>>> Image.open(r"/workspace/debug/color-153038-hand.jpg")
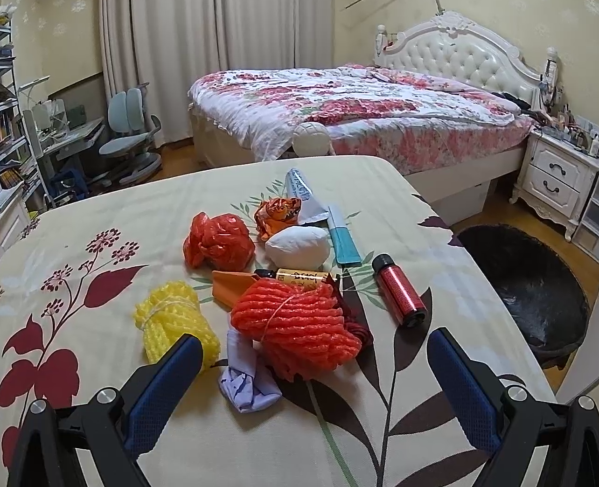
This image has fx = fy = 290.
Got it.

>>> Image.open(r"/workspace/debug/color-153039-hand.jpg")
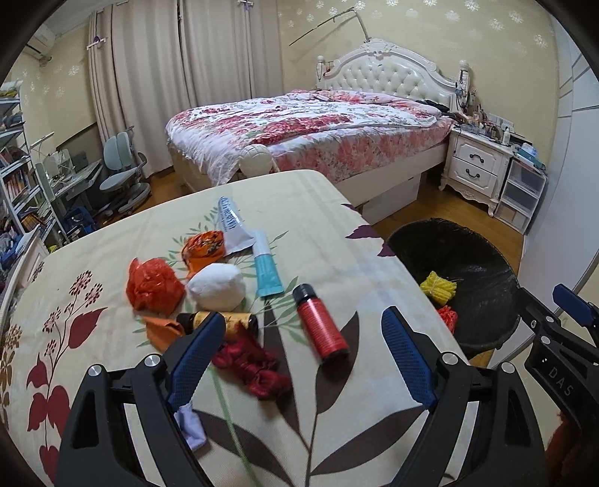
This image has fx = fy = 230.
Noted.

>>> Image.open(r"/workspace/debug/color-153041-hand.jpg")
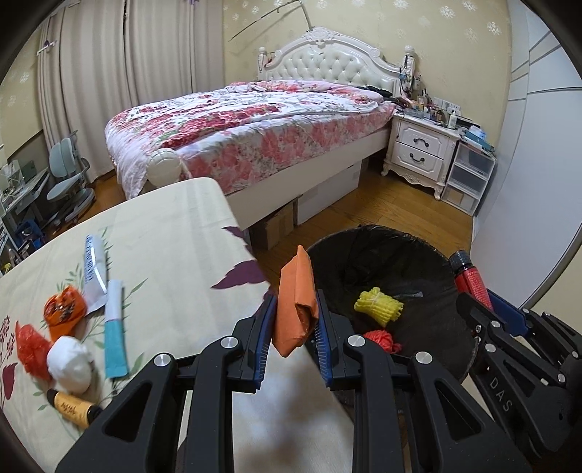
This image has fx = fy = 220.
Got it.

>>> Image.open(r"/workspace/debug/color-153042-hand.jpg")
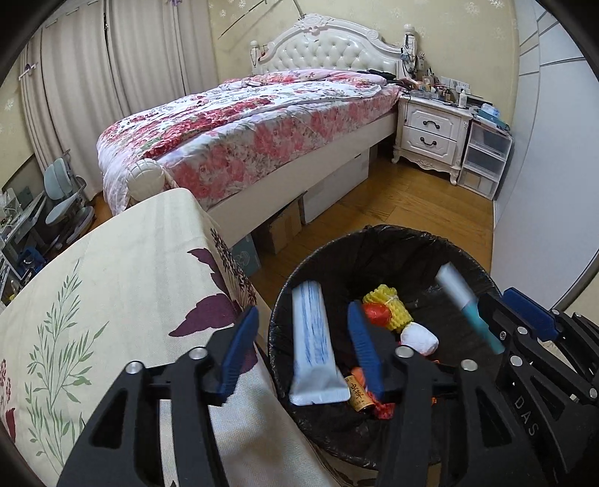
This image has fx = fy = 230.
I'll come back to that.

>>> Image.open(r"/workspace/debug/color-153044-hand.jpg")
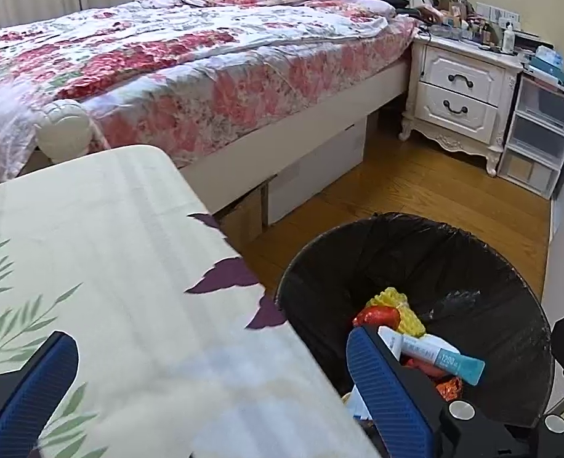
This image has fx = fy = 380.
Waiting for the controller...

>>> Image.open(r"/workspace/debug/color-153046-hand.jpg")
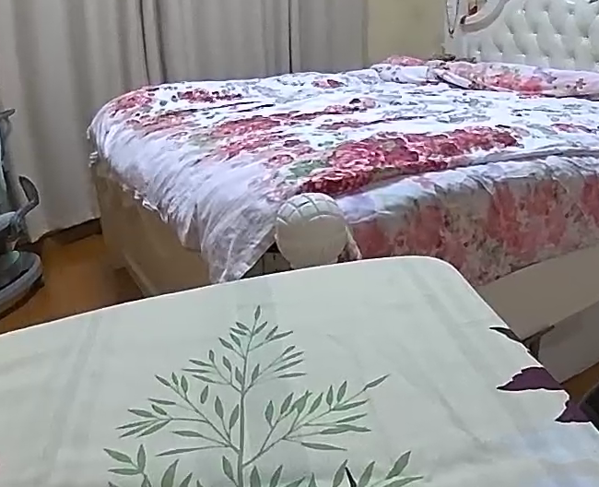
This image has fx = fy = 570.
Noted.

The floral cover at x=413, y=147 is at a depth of nine hundred forty-eight millimetres.
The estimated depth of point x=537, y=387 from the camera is three hundred thirty-three millimetres.
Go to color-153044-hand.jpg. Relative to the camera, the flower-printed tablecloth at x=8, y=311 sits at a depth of one hundred ninety-three millimetres.
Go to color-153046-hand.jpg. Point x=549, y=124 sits one thousand one hundred eighty-five millimetres from the camera.
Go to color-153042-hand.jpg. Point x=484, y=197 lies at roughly one thousand two hundred sixty-one millimetres from the camera.
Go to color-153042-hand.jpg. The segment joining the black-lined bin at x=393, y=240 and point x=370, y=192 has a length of one thousand one hundred sixty-one millimetres.
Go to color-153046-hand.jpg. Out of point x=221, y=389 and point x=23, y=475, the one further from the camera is point x=221, y=389.
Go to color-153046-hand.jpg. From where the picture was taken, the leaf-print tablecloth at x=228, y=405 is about three hundred fifty millimetres away.
